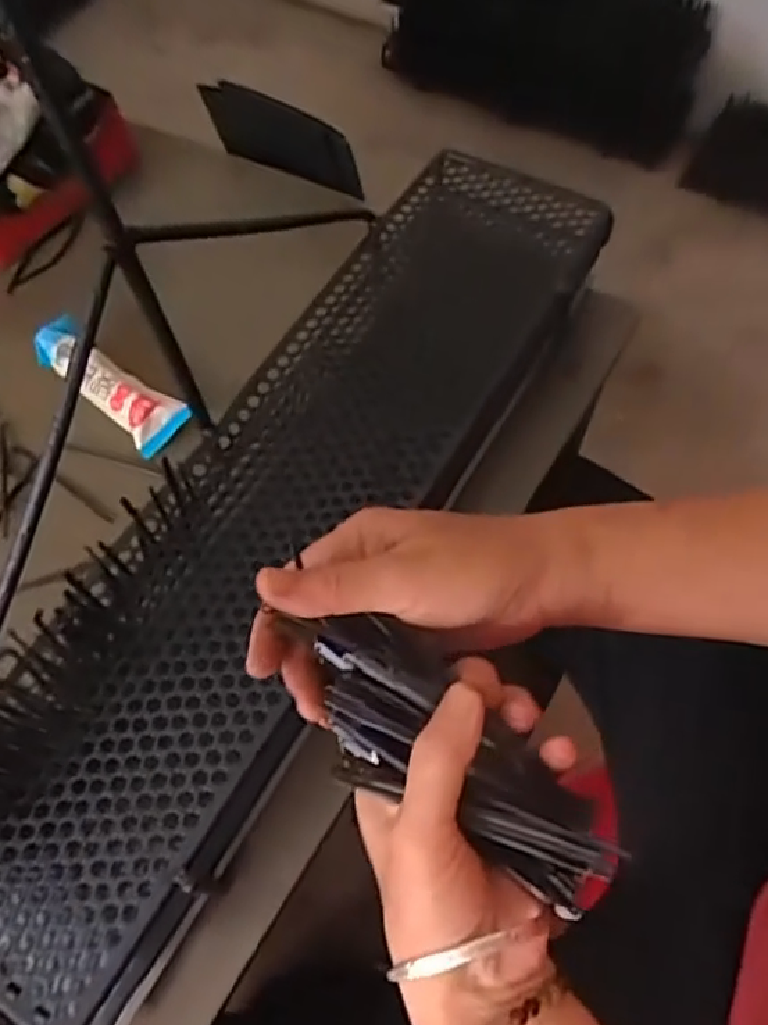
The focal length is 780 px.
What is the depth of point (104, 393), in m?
0.578
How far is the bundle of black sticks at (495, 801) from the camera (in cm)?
30.0
